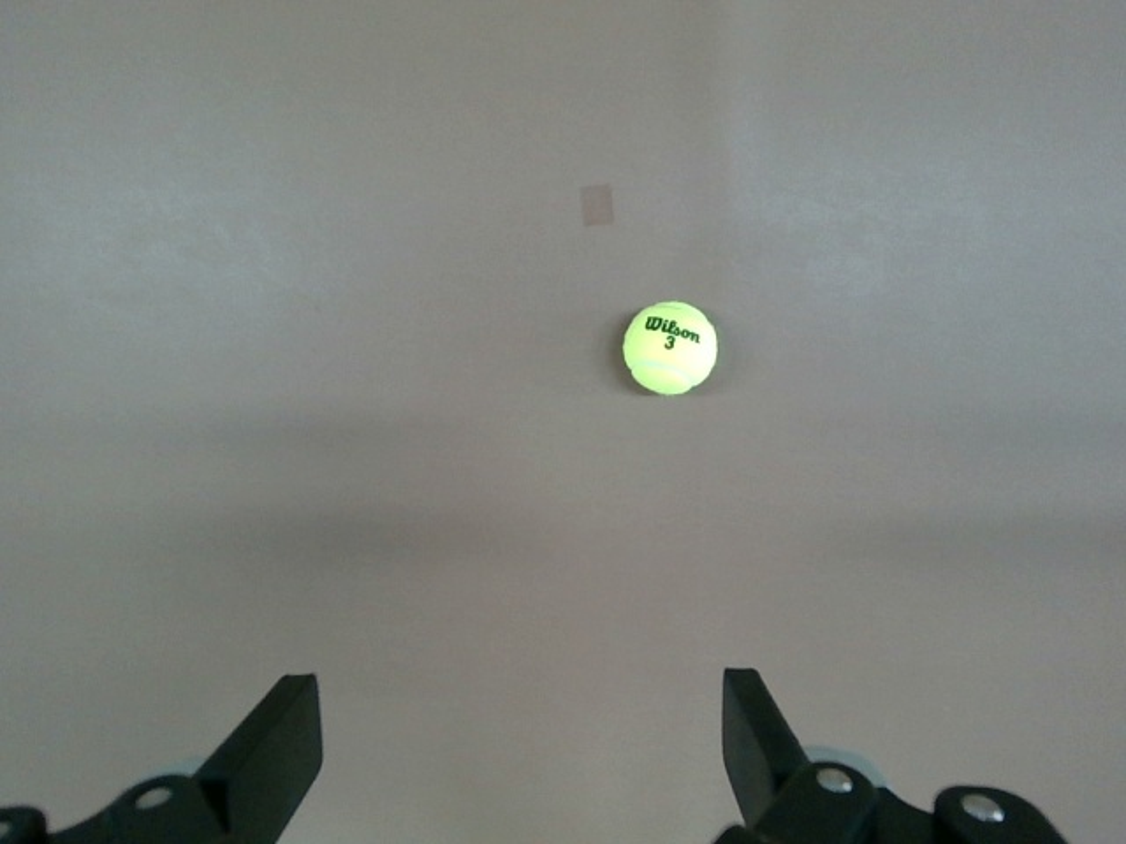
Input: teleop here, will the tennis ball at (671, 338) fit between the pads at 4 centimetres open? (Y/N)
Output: N.
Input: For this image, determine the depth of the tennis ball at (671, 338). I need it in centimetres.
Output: The camera's distance to the tennis ball at (671, 338) comes out to 48.1 centimetres.
